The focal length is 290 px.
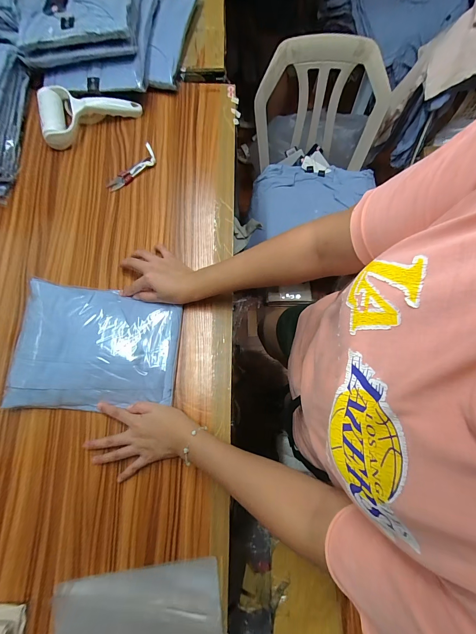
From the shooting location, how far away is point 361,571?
0.206 metres

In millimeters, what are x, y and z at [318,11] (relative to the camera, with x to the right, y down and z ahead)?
(406, -1485, 1443)

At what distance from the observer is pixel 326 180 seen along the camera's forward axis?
109.5 cm

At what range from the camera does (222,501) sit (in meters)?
0.450

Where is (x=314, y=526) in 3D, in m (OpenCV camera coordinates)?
(0.079, 0.214, 0.273)

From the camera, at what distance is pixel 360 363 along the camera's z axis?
0.226m

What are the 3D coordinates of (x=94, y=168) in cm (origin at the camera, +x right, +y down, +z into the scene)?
(-28.4, -29.6, 61.5)

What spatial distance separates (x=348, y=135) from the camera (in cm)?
124.4

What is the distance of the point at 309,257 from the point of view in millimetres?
362

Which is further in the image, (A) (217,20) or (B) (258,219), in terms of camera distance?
(B) (258,219)

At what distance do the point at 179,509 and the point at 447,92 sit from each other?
1.308 meters

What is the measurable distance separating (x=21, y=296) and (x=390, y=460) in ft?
2.079

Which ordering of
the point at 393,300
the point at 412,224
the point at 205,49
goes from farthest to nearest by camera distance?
the point at 205,49
the point at 412,224
the point at 393,300

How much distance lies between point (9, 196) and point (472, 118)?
59.17 inches

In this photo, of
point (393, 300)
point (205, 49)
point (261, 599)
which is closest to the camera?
point (393, 300)

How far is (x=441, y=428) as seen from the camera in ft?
0.524

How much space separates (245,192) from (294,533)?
1.590 meters

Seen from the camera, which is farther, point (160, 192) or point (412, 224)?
point (160, 192)

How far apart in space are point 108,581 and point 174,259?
49.9cm

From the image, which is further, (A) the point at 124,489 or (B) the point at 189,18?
(B) the point at 189,18

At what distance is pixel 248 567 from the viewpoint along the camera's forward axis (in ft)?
1.567

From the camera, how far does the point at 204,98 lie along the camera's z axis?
0.652 m

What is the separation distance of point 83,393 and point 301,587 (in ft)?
1.447
